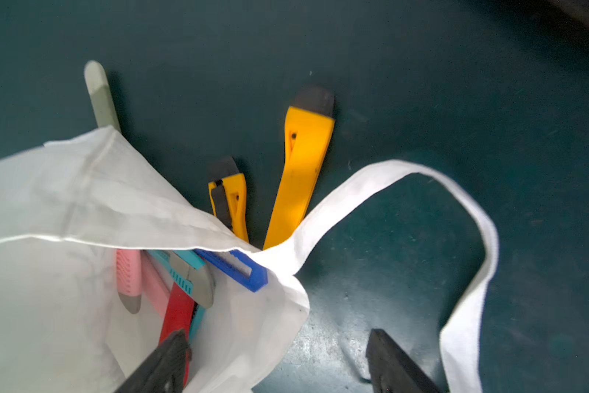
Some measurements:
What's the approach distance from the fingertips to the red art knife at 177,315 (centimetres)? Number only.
10.7
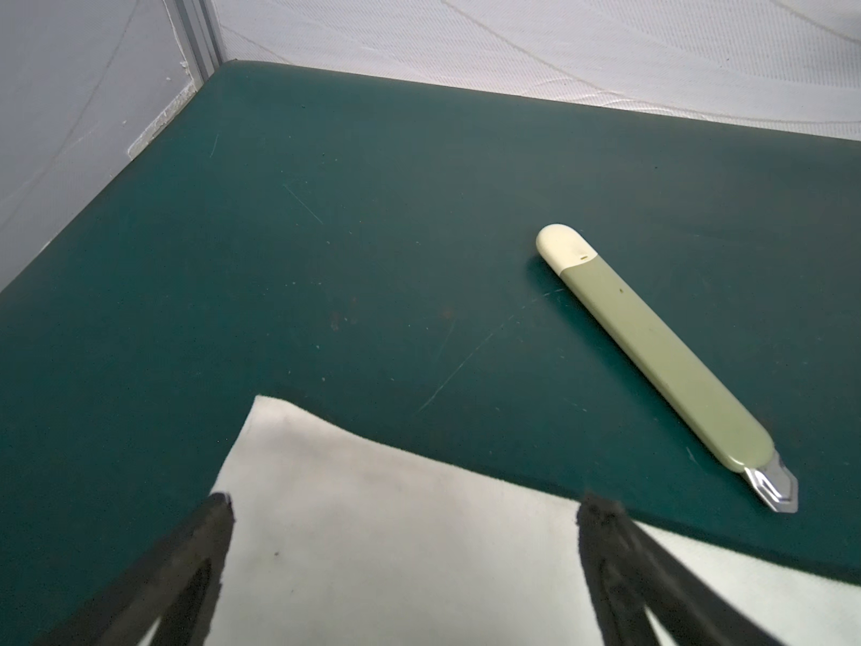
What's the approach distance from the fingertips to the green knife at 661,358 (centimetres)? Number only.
8.8
